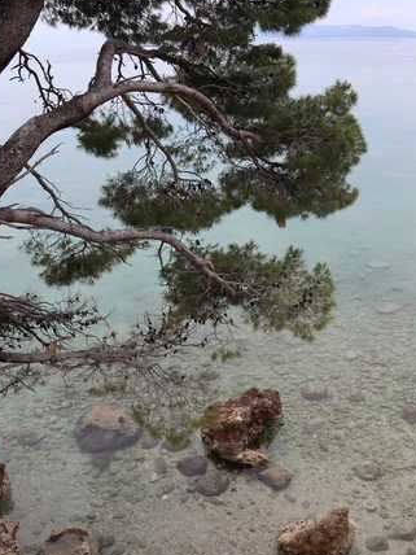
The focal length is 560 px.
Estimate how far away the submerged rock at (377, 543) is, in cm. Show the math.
Endpoints: (365, 544), (389, 544)
Actual size ≈ 28.2 cm
Size in pixels = 389 − 365 = 24 px
Depth = focal length × actual size ÷ size in pixels = 560 × 28.2 ÷ 24 = 658.0 cm
